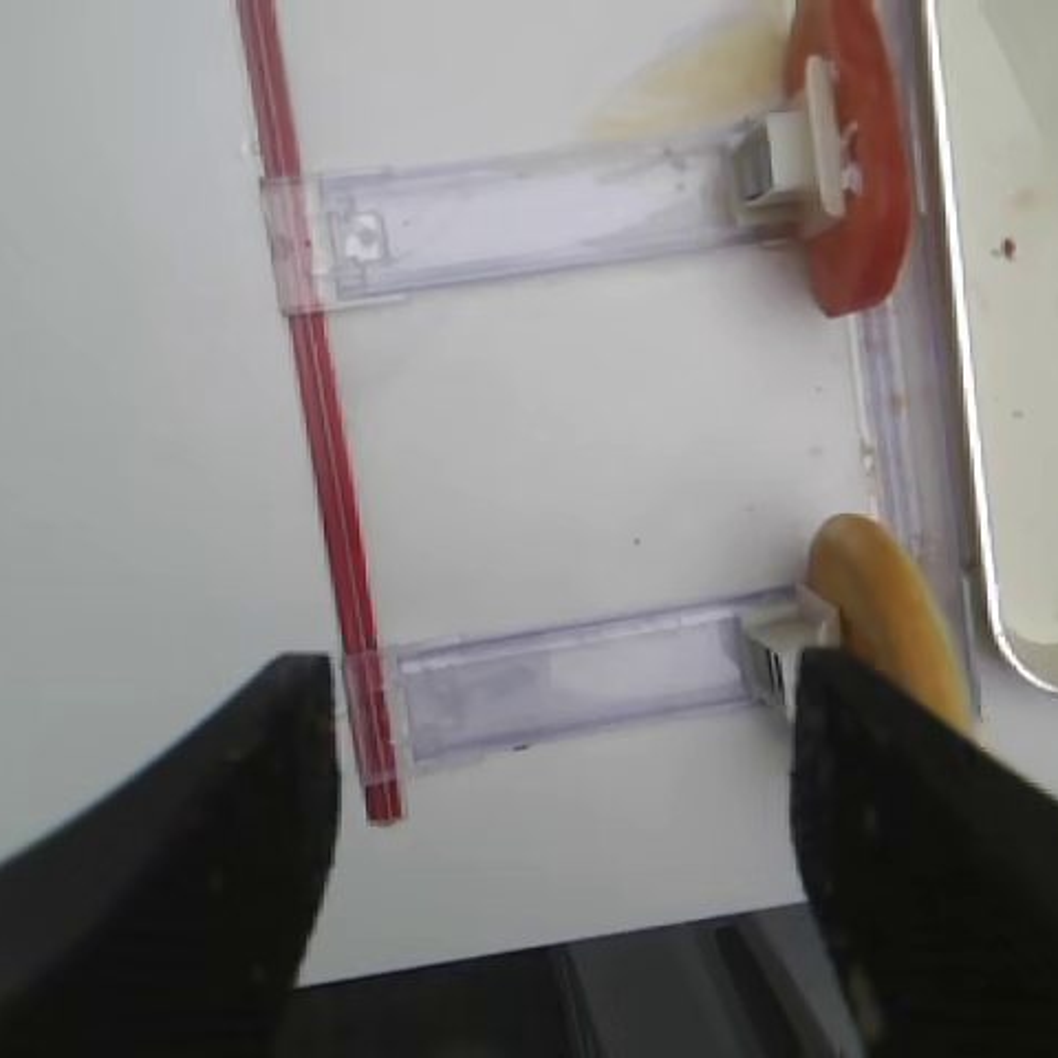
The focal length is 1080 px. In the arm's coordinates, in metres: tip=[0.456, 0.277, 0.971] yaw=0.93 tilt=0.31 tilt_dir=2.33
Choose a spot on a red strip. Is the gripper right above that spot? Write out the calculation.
Red strip: at (311, 422)
Where the gripper would land: (521, 522)
Error right in the image ~ -0.062 m
Error up in the image ~ 0.031 m
Image right, in the arm's axes = (cos(yaw), sin(yaw)) = (cos(0.93), sin(0.93)) = (0.598, 0.802)
Image up, in the arm's axes = (-sin(yaw), cos(yaw)) = (-0.802, 0.598)
Move = error right * image right + error up * image up = -0.062 * (0.598, 0.802) + 0.031 * (-0.802, 0.598) = (-0.062, -0.031) m
New position = tip + move = (0.456, 0.277) + (-0.062, -0.031) = (0.394, 0.246) m
Length of the move = sqrt((-0.062)**2 + (-0.031)**2) = 0.069 m
Lined up (within 0.02 m)? 0.069 >= 0.02, so no
